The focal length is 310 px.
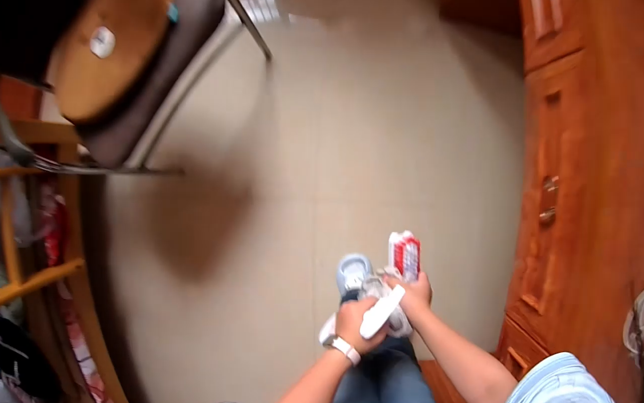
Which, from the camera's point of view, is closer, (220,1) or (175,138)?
(220,1)

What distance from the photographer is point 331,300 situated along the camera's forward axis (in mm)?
1057

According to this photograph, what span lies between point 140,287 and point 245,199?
2.252ft

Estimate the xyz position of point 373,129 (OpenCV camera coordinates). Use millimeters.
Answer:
(165, -237, 986)

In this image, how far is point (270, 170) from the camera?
1058 millimetres

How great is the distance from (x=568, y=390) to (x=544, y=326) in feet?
0.51

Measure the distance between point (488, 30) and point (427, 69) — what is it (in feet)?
0.90

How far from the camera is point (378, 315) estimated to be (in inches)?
16.79

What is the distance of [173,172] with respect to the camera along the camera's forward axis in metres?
1.04

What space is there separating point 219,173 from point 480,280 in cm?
99.4

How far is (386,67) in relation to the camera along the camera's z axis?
958 millimetres

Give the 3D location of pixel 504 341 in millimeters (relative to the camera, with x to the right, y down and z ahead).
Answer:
(306, 242, 421)

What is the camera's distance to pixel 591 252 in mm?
239

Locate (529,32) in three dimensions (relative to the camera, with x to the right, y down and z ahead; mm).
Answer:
(321, -292, 363)

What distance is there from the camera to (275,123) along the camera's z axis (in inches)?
41.25

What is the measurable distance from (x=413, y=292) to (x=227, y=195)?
767 millimetres

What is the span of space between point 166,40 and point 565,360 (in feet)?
2.80

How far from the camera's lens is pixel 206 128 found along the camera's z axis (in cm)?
94.0

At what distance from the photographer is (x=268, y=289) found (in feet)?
3.61
